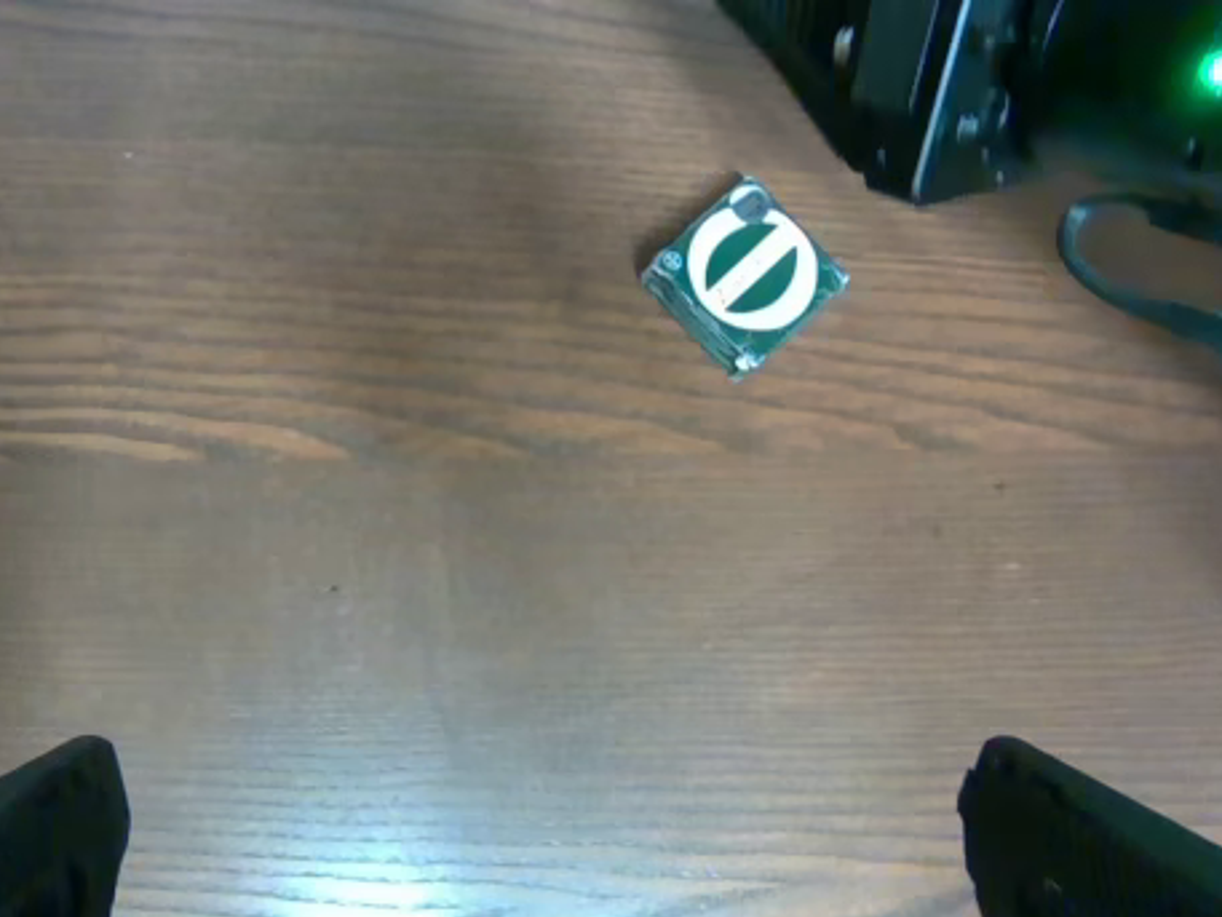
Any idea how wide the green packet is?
0.064 m
